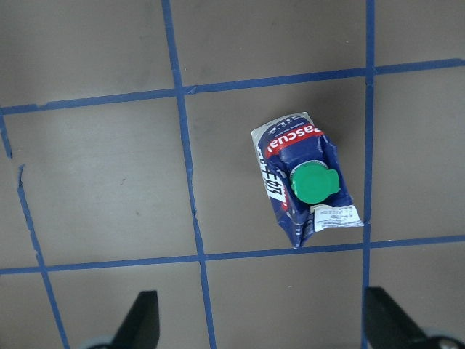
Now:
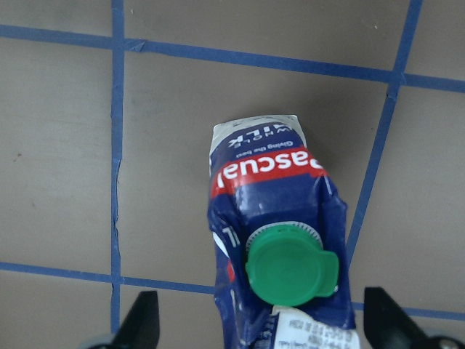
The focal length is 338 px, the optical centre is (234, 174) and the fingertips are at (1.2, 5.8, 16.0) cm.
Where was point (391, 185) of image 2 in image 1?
[385, 146]
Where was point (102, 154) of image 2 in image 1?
[179, 167]
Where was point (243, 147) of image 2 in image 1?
[277, 132]
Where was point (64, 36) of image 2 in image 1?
[143, 94]
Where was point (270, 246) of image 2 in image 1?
[302, 173]
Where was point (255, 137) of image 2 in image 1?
[282, 125]
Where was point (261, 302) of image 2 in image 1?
[303, 204]
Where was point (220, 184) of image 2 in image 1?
[270, 150]
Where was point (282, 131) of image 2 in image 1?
[297, 118]
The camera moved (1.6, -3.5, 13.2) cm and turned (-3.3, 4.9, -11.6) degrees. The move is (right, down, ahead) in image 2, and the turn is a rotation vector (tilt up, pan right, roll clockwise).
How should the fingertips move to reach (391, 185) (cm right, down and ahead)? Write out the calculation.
In image 1: (385, 146)
Lens distortion: small
Corrected for the turn = (385, 146) rotated by (3.3, -4.9, 11.6) degrees = (357, 155)
Shift in x = 357 - 391 = -34 px
Pixels from centre = 357 - 234 = 123 px
Depth = (focal length · move right - pixels from centre · move ahead) / shift = (338 · 1.6 - 123 · 13.2) / (-34) = (540.8 - 1623.6) / (-34) = -1082.8 / (-34) = 31.8 cm
Right of the camera = (x - centre x) · depth / focal length = (391 - 234) · 31.8 / 338 = 14.8 cm
Down from the camera = (y - centre y) · depth / focal length = (185 - 174) · 31.8 / 338 = 1.0 cm
Offset = (right, down, depth) - fingertips = (14.8, 1.0, 31.8) - (1.2, 5.8, 16.0) = (13.6, -4.8, 15.8) cm
Would closing now pinch that exact spot? no
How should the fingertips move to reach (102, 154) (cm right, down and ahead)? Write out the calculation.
In image 1: (179, 167)
Lens distortion: small
Corrected for the turn = (179, 167) rotated by (3.3, -4.9, 11.6) degrees = (153, 133)
Shift in x = 153 - 102 = 51 px
Pixels from centre = 153 - 234 = -81 px
Depth = (focal length · move right - pixels from centre · move ahead) / shift = (338 · 1.6 - (-81) · 13.2) / 51 = (540.8 - (-1069.2)) / 51 = 1610 / 51 = 31.6 cm
Right of the camera = (x - centre x) · depth / focal length = (102 - 234) · 31.6 / 338 = -12.3 cm
Down from the camera = (y - centre y) · depth / focal length = (154 - 174) · 31.6 / 338 = -1.9 cm
Offset = (right, down, depth) - fingertips = (-12.3, -1.9, 31.6) - (1.2, 5.8, 16.0) = (-13.5, -7.7, 15.6) cm
Would closing now pinch that exact spot? no
